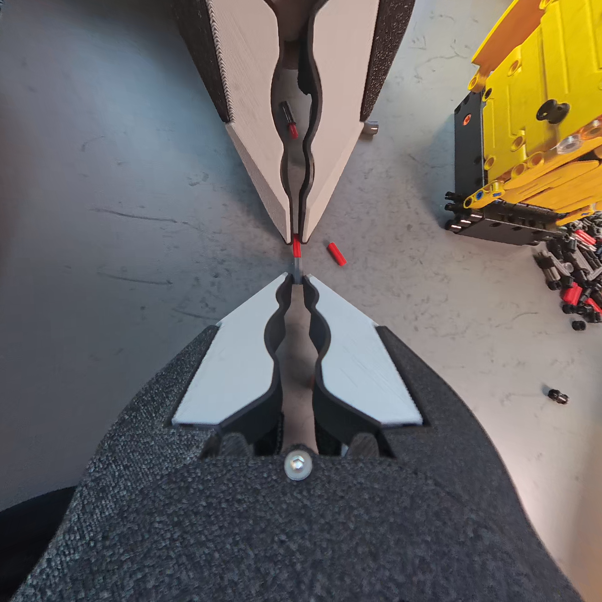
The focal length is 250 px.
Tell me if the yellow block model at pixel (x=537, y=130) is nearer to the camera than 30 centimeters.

Yep.

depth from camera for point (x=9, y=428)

Close to 11.9 centimeters.

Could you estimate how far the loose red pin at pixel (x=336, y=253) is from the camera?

Its depth is about 16.0 centimeters.

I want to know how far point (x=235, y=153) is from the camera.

Point (x=235, y=153) sits about 16.3 centimeters away.

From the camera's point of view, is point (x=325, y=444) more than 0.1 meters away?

Yep.

